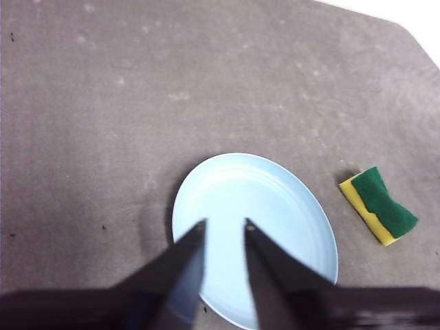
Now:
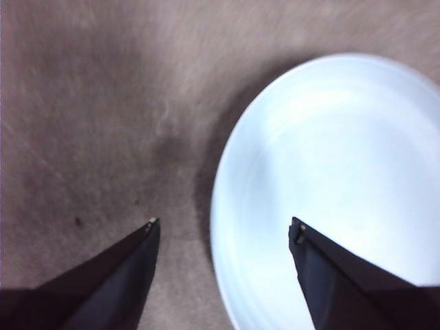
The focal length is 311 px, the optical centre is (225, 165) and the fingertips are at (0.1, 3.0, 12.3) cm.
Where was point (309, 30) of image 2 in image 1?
[222, 144]
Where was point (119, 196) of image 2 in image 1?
[125, 216]
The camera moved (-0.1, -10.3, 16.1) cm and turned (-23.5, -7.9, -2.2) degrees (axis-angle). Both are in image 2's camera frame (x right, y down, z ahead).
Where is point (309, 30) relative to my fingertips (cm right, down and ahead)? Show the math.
Same point in image 1: (222, 144)
Lens distortion: small
Corrected for the turn = (222, 144) rotated by (23.5, 7.9, 2.2) degrees = (272, 4)
Shift in x = 272 - 309 = -37 px
Pixels from centre = 272 - 225 = 47 px
Depth = (focal length * move right - pixels from centre * move ahead) / shift = (311 * (-0.1) - 47 * 16.1) / (-37) = (-31.1 - 756.7) / (-37) = -787.8 / (-37) = 21.3 cm
Right of the camera = (x - centre x) * depth / focal length = (309 - 225) * 21.3 / 311 = 5.8 cm
Down from the camera = (y - centre y) * depth / focal length = (30 - 165) * 21.3 / 311 = -9.2 cm
Offset = (right, down, depth) - fingertips = (5.8, -9.2, 21.3) - (0.1, 3.0, 12.3) = (5.7, -12.2, 9.0) cm
Between the fingers? no
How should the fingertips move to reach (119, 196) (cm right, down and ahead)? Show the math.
Same point in image 1: (125, 216)
Lens distortion: small
Corrected for the turn = (125, 216) rotated by (23.5, 7.9, 2.2) degrees = (170, 84)
Shift in y = 84 - 196 = -112 px
Pixels from centre = 84 - 165 = -81 px
Depth = (focal length * move down - pixels from centre * move ahead) / shift = (311 * (-10.3) - (-81) * 16.1) / (-112) = (-3203.3 - (-1304.1)) / (-112) = -1899.2 / (-112) = 17.0 cm
Right of the camera = (x - centre x) * depth / focal length = (119 - 225) * 17.0 / 311 = -5.8 cm
Down from the camera = (y - centre y) * depth / focal length = (196 - 165) * 17.0 / 311 = 1.7 cm
Offset = (right, down, depth) - fingertips = (-5.8, 1.7, 17.0) - (0.1, 3.0, 12.3) = (-5.9, -1.3, 4.7) cm
Between the fingers? no
